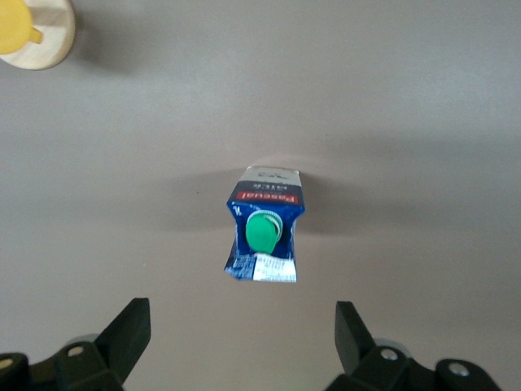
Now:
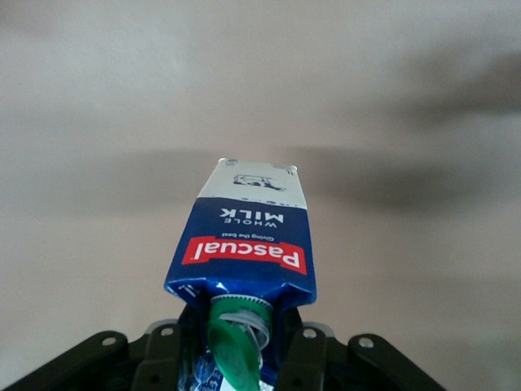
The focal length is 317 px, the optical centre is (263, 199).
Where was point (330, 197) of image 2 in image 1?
[463, 249]
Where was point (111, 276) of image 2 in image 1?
[213, 327]
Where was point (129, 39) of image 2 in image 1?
[273, 84]
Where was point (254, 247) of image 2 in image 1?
moved
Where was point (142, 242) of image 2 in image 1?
[254, 291]
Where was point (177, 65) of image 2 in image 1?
[320, 111]
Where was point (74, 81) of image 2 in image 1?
[210, 124]
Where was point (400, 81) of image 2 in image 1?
out of view
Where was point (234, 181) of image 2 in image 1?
moved
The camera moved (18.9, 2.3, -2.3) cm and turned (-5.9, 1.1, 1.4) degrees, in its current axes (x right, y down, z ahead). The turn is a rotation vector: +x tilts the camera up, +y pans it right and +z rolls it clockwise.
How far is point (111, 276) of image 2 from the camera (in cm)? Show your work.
Match in image 1: (213, 327)
Lens distortion: small
Without the rotation = (213, 327) rotated by (5.9, -1.1, -1.4) degrees = (211, 292)
Shift in x = 211 - 111 = 100 px
Pixels from centre = 211 - 263 = -52 px
Depth = (focal length · move right - pixels from centre · move ahead) / shift = (317 · 18.9 - (-52) · (-2.3)) / 100 = (5991.3 - 119.6) / 100 = 5871.7 / 100 = 58.7 cm
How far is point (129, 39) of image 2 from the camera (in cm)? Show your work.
Match in image 1: (273, 84)
Lens distortion: small
Without the rotation = (273, 84) rotated by (5.9, -1.1, -1.4) degrees = (264, 45)
Shift in x = 264 - 129 = 135 px
Pixels from centre = 264 - 263 = 1 px
Depth = (focal length · move right - pixels from centre · move ahead) / shift = (317 · 18.9 - 1 · (-2.3)) / 135 = (5991.3 - (-2.3)) / 135 = 5993.6 / 135 = 44.4 cm
